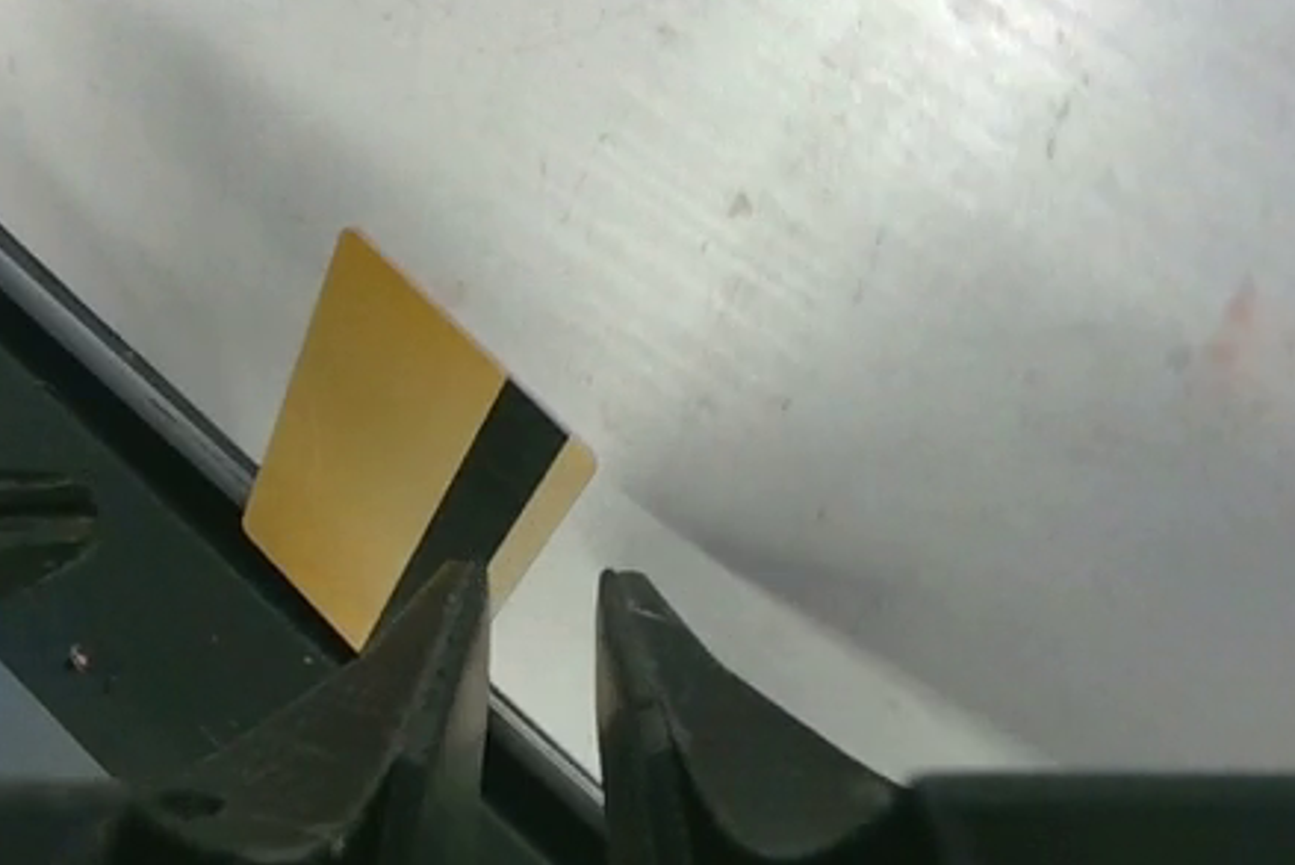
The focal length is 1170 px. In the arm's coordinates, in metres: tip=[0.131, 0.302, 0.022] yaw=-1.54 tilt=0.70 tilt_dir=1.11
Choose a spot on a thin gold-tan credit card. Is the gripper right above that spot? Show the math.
Thin gold-tan credit card: pixel (414, 462)
Spot straight below the gripper: (640, 505)
Offset right in the picture: about -0.044 m
Offset up in the picture: about -0.011 m (measured in the arm's xy plane; from this camera angle, the point appears above the landing spot)
Picture right, in the arm's axes = (cos(yaw), sin(yaw)) = (cos(-1.54), sin(-1.54)) = (0.031, -1.000)
Picture up, in the arm's axes = (-sin(yaw), cos(yaw)) = (1.000, 0.031)
Move = offset right * picture right + offset up * picture up = -0.044 * (0.031, -1.000) + (-0.011) * (1.000, 0.031) = (-0.012, 0.044) m
Goal = tip + move = (0.131, 0.302) + (-0.012, 0.044) = (0.119, 0.346) m
Length of the move = sqrt((-0.012)^2 + 0.044^2) = 0.046 m
Lined up (within 0.02 m)? 0.046 >= 0.02, so no
